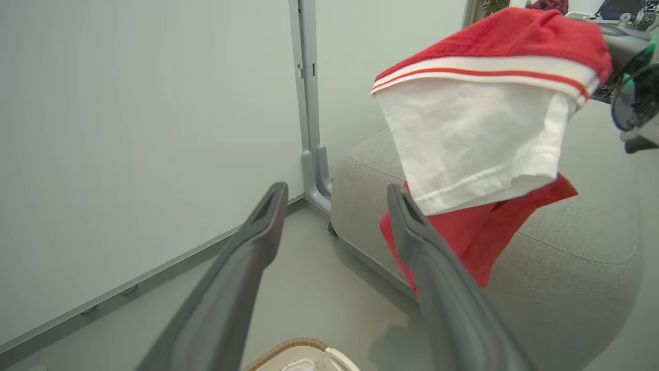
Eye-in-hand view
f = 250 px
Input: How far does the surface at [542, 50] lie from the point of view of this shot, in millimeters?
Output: 154
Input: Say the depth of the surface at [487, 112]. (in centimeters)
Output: 18.6
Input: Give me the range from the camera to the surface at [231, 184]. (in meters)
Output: 0.728
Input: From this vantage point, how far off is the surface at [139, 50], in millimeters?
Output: 478
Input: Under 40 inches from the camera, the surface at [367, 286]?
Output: Yes.
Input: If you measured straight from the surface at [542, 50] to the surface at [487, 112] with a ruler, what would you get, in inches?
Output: 1.9
